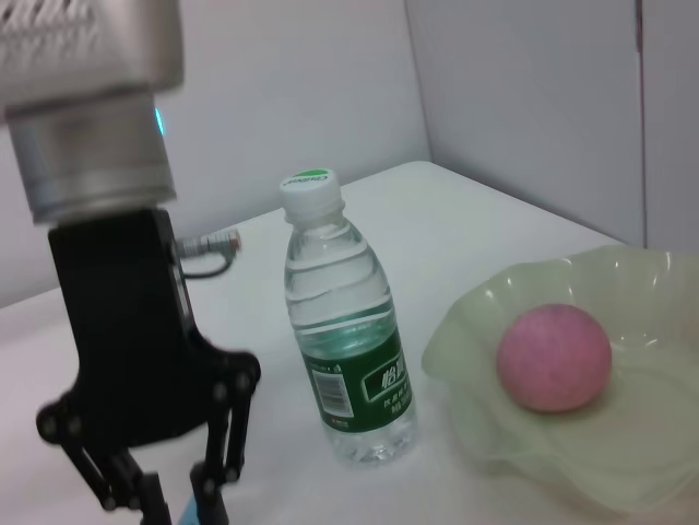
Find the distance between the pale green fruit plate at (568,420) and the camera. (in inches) 15.8
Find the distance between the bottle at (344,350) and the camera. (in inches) 14.4
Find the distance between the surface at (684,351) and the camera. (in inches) 16.8
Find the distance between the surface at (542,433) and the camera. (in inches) 15.6
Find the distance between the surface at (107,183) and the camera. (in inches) 9.9
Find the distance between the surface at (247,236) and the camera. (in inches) 30.4
